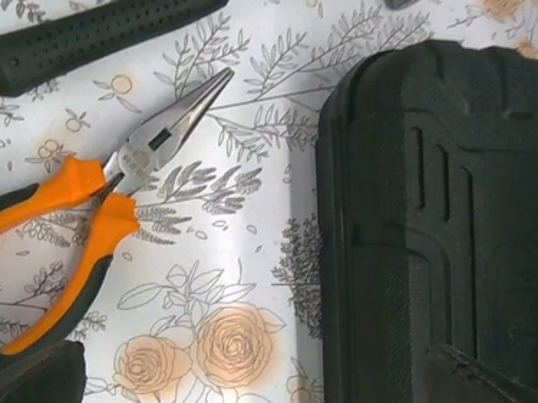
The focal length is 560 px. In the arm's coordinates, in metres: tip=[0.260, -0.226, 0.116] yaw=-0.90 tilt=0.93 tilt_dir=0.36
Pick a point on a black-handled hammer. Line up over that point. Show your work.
Black-handled hammer: at (190, 3)
Spot straight below the gripper: (162, 322)
Offset right in the picture ≈ 0.009 m
Offset up in the picture ≈ 0.136 m
Picture right, in the arm's axes = (cos(yaw), sin(yaw)) = (cos(-0.90), sin(-0.90)) = (0.622, -0.783)
Picture up, in the arm's axes = (-sin(yaw), cos(yaw)) = (0.783, 0.622)
Move = offset right * picture right + offset up * picture up = 0.009 * (0.622, -0.783) + 0.136 * (0.783, 0.622) = (0.112, 0.078) m
Target = tip + move = (0.260, -0.226) + (0.112, 0.078) = (0.372, -0.148) m
Length of the move = sqrt(0.112^2 + 0.078^2) = 0.136 m
Lined up already (within 0.02 m)? 0.136 >= 0.02, so no
